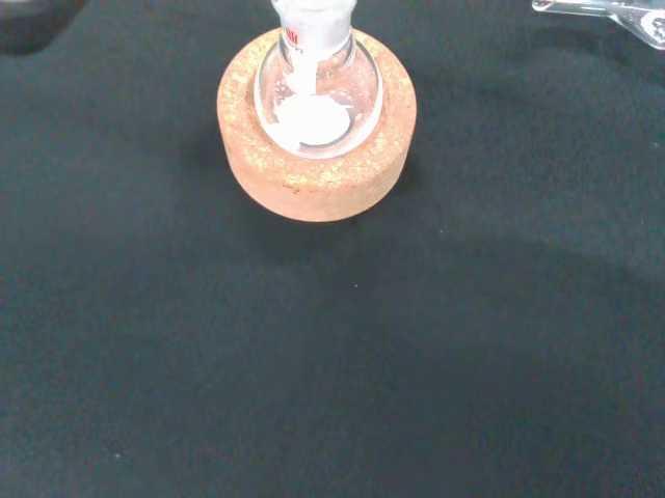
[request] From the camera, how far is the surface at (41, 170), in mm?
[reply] ~265 millimeters
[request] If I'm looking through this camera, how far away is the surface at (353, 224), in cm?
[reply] ~26.4 centimeters
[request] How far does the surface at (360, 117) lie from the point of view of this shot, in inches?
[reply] ~9.5 inches
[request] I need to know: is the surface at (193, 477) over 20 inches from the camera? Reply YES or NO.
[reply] NO
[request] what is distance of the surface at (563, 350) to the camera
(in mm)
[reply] ~250 millimeters
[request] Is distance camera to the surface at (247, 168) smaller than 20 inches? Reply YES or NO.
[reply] YES
